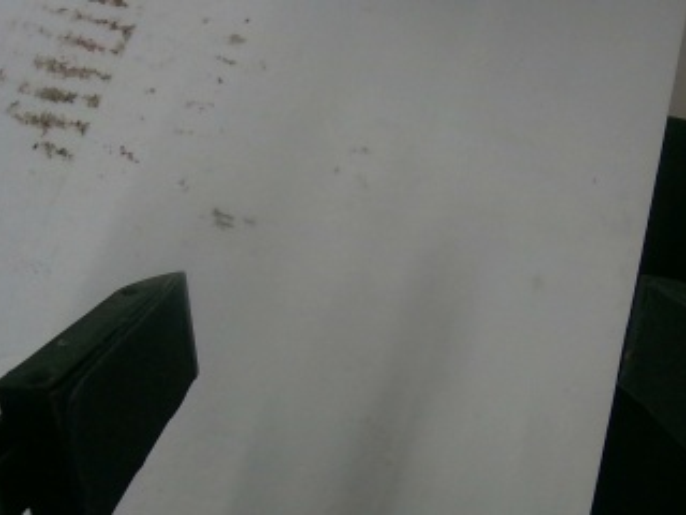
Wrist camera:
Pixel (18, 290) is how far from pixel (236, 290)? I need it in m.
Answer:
0.076 m.
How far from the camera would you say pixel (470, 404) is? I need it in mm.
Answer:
173 mm.
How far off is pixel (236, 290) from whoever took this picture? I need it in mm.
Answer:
174 mm.
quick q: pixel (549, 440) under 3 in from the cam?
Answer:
No.
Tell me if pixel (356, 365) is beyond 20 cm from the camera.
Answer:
No.
